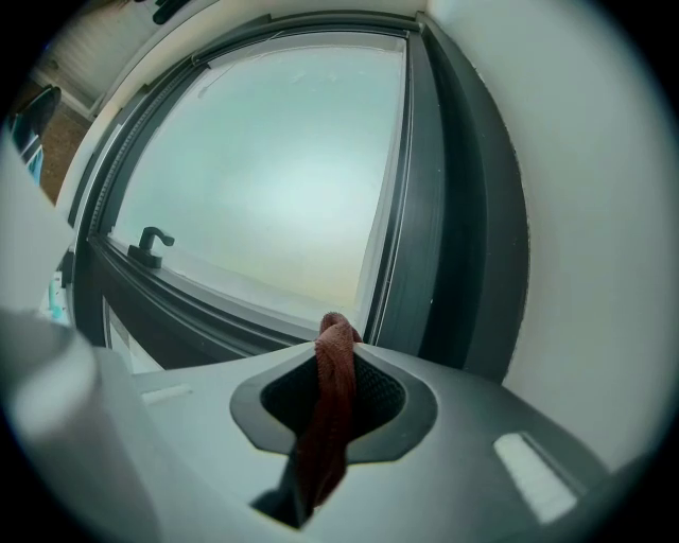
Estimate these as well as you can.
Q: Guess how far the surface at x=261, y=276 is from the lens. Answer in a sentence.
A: Looking through the camera, the surface at x=261, y=276 is about 7.7in away.
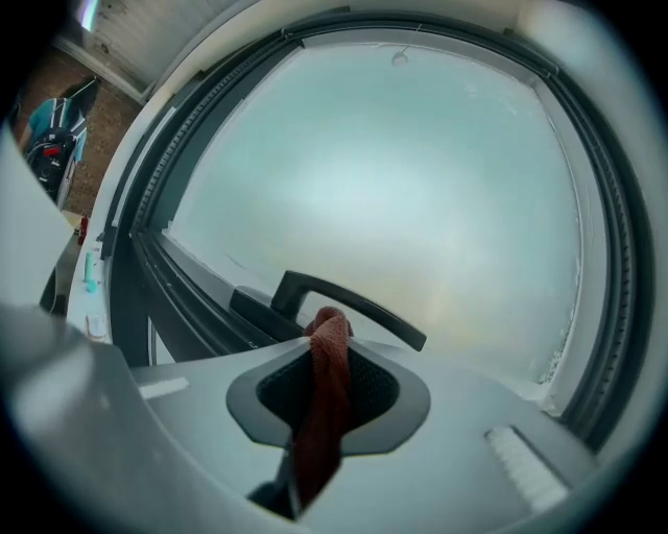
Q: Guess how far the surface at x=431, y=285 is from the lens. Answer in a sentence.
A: Looking through the camera, the surface at x=431, y=285 is about 5.4in away.
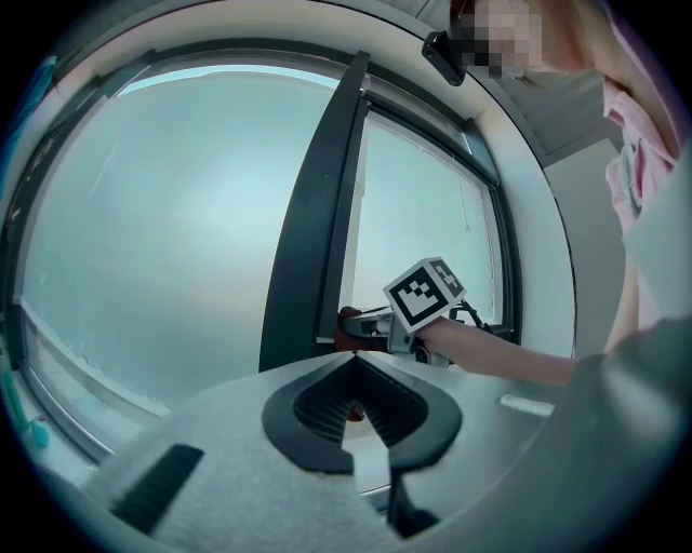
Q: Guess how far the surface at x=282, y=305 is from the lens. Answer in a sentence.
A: Looking through the camera, the surface at x=282, y=305 is about 9.0in away.
